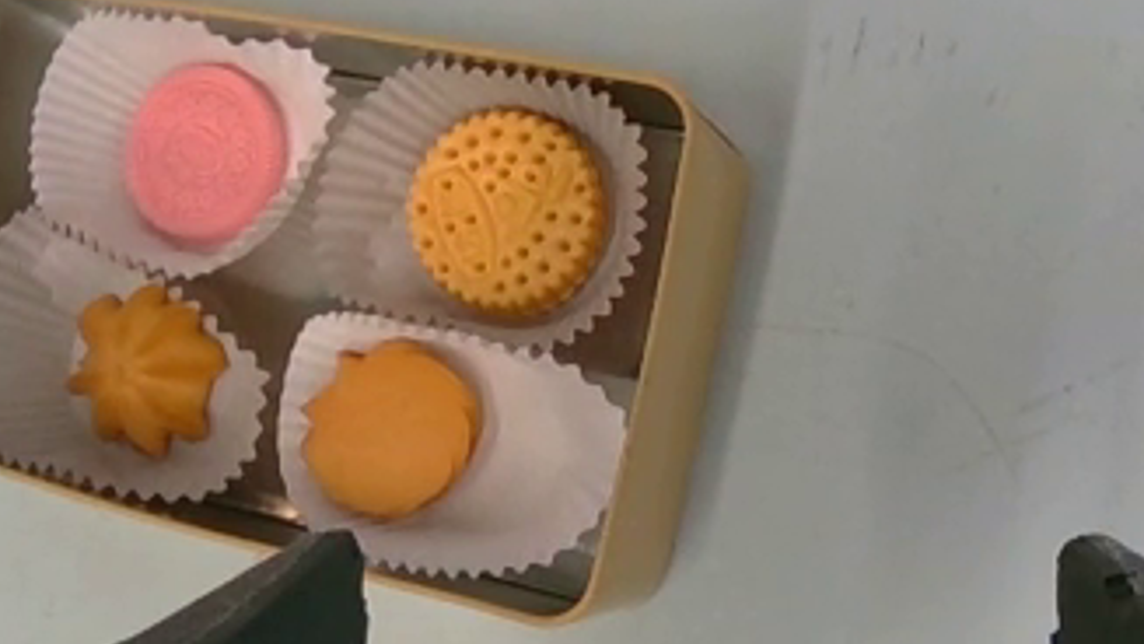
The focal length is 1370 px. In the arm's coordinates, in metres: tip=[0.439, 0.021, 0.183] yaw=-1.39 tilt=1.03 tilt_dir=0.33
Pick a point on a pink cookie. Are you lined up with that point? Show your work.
Pink cookie: at (204, 145)
Spot straight below the gripper: (890, 571)
Gap right in the picture ≈ -0.168 m
Gap up in the picture ≈ 0.106 m
Picture right, in the arm's axes = (cos(yaw), sin(yaw)) = (cos(-1.39), sin(-1.39)) = (0.180, -0.984)
Picture up, in the arm's axes = (-sin(yaw), cos(yaw)) = (0.984, 0.180)
Move = gap right × picture right + gap up × picture up = -0.168 × (0.180, -0.984) + 0.106 × (0.984, 0.180) = (0.074, 0.184) m
Target = tip + move = (0.439, 0.021) + (0.074, 0.184) = (0.513, 0.205) m
Length of the move = √(0.074² + 0.184²) = 0.198 m
Lined up (within 0.02 m)? 0.198 ≥ 0.02, so no
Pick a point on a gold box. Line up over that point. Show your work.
Gold box: at (648, 355)
Spot straight below the gripper: (890, 571)
Gap right in the picture ≈ -0.042 m
Gap up in the picture ≈ 0.042 m
Picture right, in the arm's axes = (cos(yaw), sin(yaw)) = (cos(-1.39), sin(-1.39)) = (0.180, -0.984)
Picture up, in the arm's axes = (-sin(yaw), cos(yaw)) = (0.984, 0.180)
Move = gap right × picture right + gap up × picture up = -0.042 × (0.180, -0.984) + 0.042 × (0.984, 0.180) = (0.034, 0.049) m
Target = tip + move = (0.439, 0.021) + (0.034, 0.049) = (0.473, 0.070) m
Length of the move = √(0.034² + 0.049²) = 0.060 m
Lined up before moving (within 0.02 m)? 0.060 ≥ 0.02, so no
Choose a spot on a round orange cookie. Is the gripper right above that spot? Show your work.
Round orange cookie: at (509, 190)
Spot straight below the gripper: (890, 571)
Gap right in the picture ≈ -0.084 m
Gap up in the picture ≈ 0.087 m
Picture right, in the arm's axes = (cos(yaw), sin(yaw)) = (cos(-1.39), sin(-1.39)) = (0.180, -0.984)
Picture up, in the arm's axes = (-sin(yaw), cos(yaw)) = (0.984, 0.180)
Move = gap right × picture right + gap up × picture up = -0.084 × (0.180, -0.984) + 0.087 × (0.984, 0.180) = (0.070, 0.098) m
Target = tip + move = (0.439, 0.021) + (0.070, 0.098) = (0.509, 0.119) m
Length of the move = √(0.070² + 0.098²) = 0.120 m
Lined up (within 0.02 m)? 0.120 ≥ 0.02, so no
